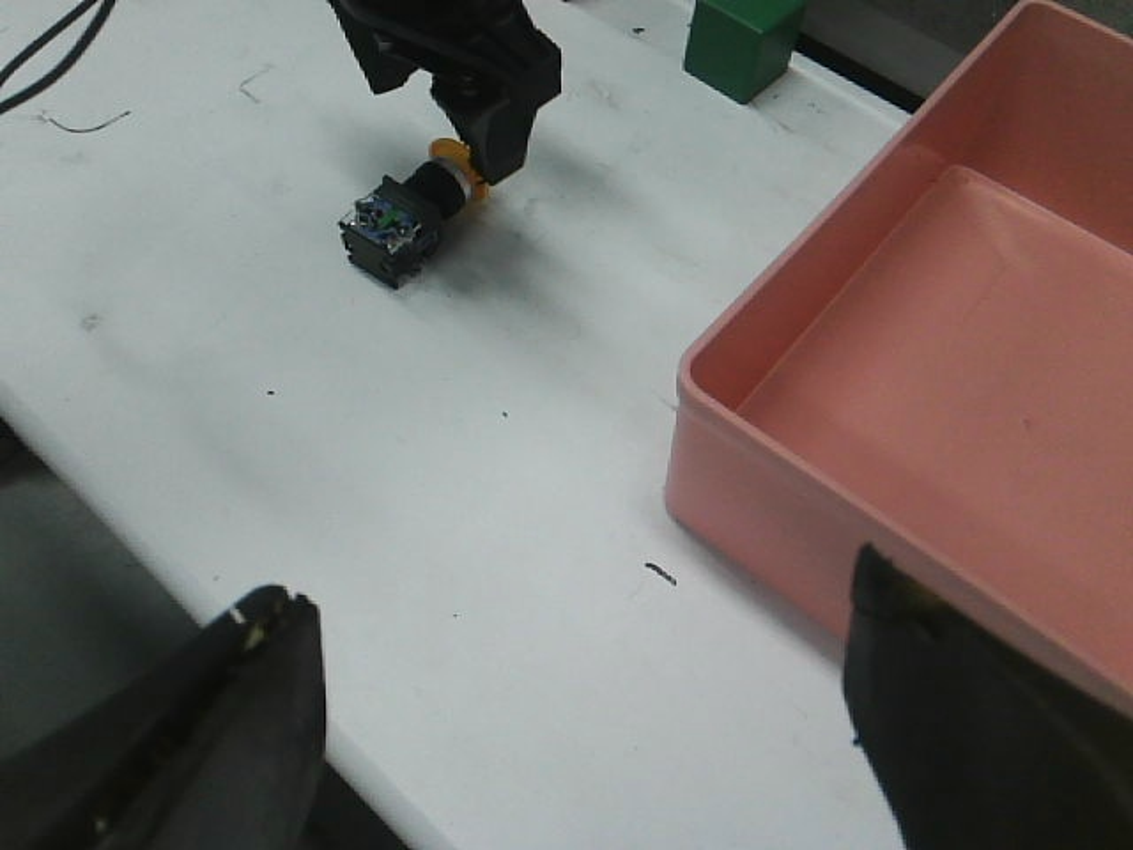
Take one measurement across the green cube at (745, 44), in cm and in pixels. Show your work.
Physical span: about 6.0 cm
Edges: (691, 31), (787, 55)
Span in pixels = sqrt((787 - 691)^2 + (55 - 31)^2) = 99 px
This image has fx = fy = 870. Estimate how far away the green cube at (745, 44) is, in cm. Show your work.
Depth = focal length * physical span / span in pixels = 870 * 6.0 / 99 = 52.7 cm
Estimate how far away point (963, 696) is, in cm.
8.5
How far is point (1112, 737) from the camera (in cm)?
7.3
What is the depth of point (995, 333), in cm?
44.4
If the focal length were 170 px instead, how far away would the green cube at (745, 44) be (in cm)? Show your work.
Depth = focal length * physical span / span in pixels = 170 * 6.0 / 99 = 10.3 cm
